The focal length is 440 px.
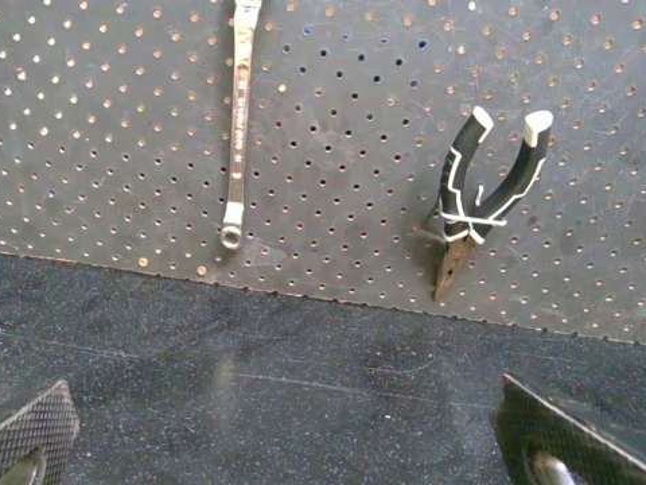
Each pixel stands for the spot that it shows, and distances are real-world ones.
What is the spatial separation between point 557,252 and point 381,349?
158 millimetres

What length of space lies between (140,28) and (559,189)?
1.052 ft

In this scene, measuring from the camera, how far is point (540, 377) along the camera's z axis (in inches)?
13.45

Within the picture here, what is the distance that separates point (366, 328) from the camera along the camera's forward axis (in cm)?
35.8

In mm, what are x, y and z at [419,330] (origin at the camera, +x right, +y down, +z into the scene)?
(77, 72, 366)

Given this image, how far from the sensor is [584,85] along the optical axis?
309 mm

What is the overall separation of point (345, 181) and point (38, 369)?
0.822 ft

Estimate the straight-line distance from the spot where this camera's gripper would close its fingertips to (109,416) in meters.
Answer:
0.20

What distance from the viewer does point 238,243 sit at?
0.35 meters

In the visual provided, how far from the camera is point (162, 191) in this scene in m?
0.34

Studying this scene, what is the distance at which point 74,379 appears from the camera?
0.26 m

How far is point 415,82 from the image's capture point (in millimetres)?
306

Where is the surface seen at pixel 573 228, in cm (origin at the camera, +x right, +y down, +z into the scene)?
(18.9, -1.1, 35.3)

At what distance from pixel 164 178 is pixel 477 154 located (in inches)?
9.27

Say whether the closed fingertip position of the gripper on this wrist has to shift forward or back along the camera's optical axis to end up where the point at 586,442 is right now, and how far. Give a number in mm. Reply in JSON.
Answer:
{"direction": "back", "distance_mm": 24}

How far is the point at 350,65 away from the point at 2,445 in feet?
0.94

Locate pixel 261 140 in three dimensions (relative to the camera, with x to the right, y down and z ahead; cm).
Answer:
(-4.6, -7.6, 32.2)

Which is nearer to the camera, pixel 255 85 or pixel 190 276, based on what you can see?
pixel 255 85

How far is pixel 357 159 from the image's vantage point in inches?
12.94

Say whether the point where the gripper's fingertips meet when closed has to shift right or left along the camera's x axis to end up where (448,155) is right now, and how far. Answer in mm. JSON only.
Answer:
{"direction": "right", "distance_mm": 91}

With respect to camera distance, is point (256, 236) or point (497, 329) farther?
point (497, 329)

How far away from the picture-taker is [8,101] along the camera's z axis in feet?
1.01

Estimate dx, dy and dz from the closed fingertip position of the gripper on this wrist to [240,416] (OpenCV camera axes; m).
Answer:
(-0.040, 0.072, 0.169)

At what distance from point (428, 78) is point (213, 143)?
159mm

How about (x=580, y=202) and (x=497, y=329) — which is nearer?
(x=580, y=202)
